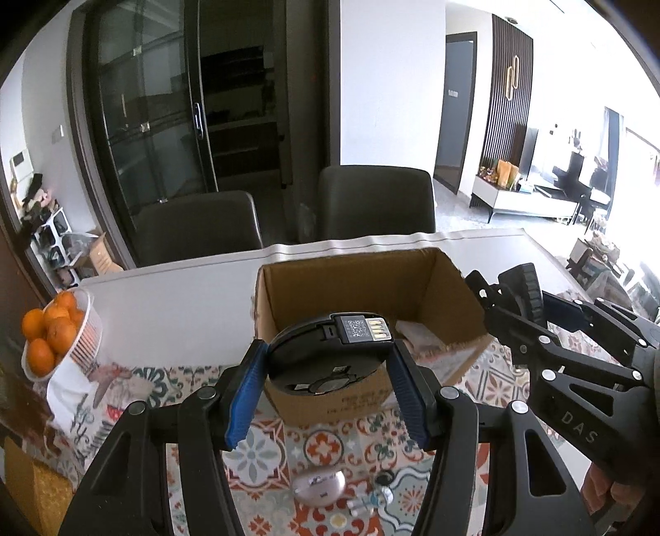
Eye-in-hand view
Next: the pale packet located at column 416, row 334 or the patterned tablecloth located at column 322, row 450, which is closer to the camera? patterned tablecloth
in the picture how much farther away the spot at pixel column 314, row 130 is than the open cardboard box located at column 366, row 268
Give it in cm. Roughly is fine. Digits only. 98
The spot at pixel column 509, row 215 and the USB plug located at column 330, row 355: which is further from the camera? spot at pixel column 509, row 215
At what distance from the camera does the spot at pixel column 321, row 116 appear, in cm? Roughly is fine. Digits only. 119
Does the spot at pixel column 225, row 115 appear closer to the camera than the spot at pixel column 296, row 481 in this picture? no
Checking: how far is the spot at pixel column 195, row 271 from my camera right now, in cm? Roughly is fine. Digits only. 52
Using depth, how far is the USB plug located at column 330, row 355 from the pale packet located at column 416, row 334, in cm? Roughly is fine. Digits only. 28
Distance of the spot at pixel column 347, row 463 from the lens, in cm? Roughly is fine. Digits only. 25
